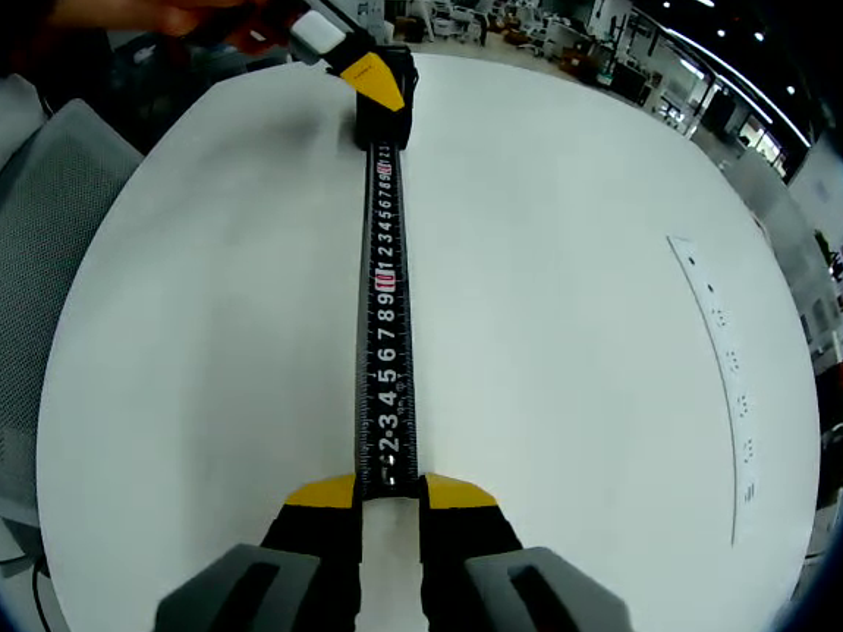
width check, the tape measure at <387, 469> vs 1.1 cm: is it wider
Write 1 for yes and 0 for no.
1
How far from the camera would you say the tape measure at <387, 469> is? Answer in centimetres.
Roughly 11.0 cm.
